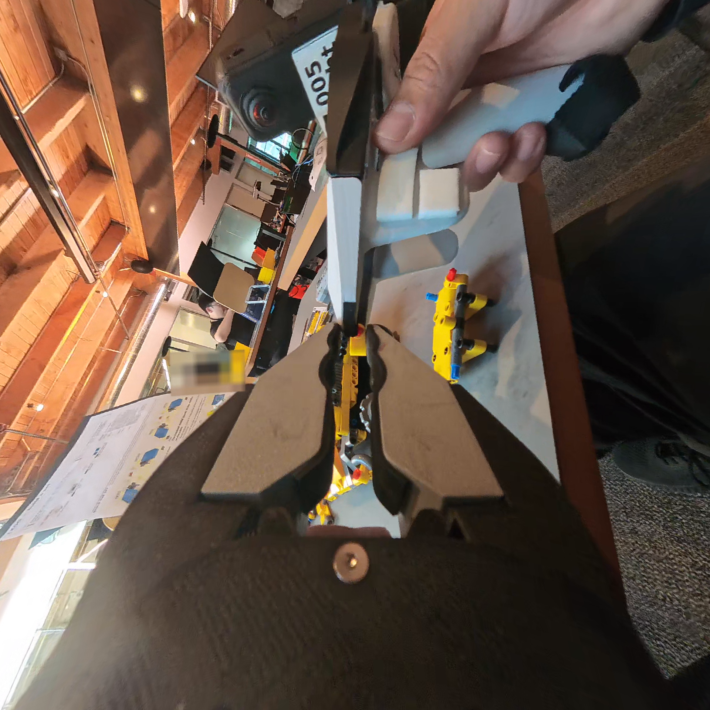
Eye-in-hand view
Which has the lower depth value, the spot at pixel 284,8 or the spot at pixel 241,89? It's the spot at pixel 241,89.
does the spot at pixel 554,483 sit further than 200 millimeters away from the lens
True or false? False.
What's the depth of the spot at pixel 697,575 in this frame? About 518 millimeters from the camera.
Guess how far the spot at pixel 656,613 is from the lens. The spot at pixel 656,613 sits about 548 millimeters away.
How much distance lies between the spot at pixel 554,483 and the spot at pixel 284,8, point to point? My estimate is 6418 millimeters.
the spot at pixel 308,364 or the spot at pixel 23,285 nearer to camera Going with the spot at pixel 308,364.
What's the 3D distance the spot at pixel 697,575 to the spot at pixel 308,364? It comes to 831 millimeters.
